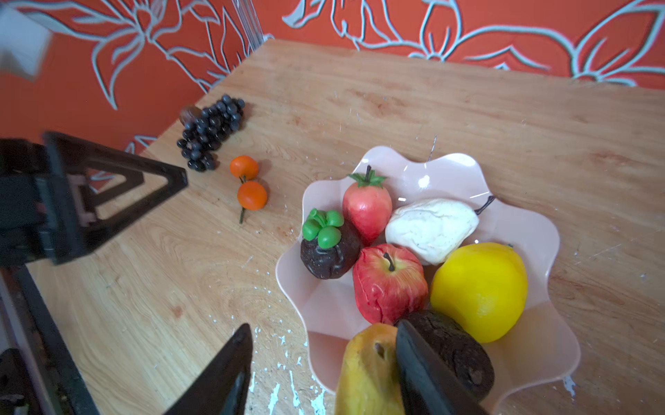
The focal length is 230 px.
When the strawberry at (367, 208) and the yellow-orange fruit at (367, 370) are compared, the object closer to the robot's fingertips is the yellow-orange fruit.
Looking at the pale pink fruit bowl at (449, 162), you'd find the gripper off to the left in this shot.
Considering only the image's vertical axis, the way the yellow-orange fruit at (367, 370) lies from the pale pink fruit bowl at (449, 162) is down.
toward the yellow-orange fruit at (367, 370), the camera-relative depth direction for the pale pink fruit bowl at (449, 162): closer
